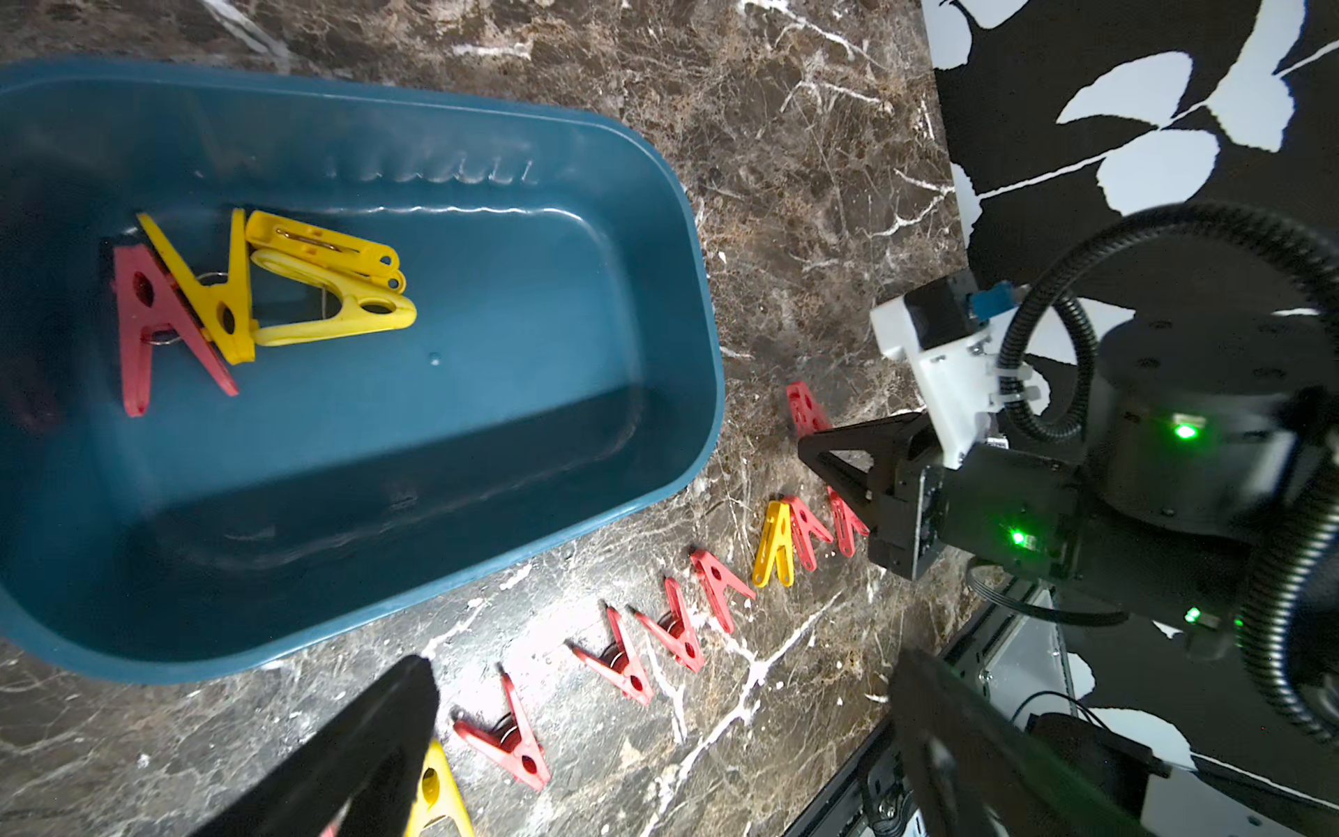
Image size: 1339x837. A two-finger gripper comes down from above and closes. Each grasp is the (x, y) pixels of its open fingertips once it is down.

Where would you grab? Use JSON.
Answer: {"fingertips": [[646, 585], [690, 687]]}

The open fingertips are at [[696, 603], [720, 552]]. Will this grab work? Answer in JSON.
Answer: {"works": true}

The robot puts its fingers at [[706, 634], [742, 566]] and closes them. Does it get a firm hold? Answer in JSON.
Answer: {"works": true}

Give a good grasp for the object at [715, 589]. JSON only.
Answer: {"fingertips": [[696, 612], [732, 554]]}

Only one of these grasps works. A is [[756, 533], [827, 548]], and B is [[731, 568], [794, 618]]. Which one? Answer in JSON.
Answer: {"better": "A", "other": "blocked"}

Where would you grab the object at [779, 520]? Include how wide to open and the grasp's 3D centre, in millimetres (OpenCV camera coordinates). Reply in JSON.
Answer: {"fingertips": [[774, 604], [805, 483]], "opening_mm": 87, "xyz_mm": [99, 95, 350]}

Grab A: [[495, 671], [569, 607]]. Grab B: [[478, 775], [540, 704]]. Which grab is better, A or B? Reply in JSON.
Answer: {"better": "B", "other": "misses"}

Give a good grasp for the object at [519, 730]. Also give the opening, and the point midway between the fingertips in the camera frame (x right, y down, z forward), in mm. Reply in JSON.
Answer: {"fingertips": [[466, 780], [547, 708]], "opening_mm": 45, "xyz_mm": [-74, 157, 235]}

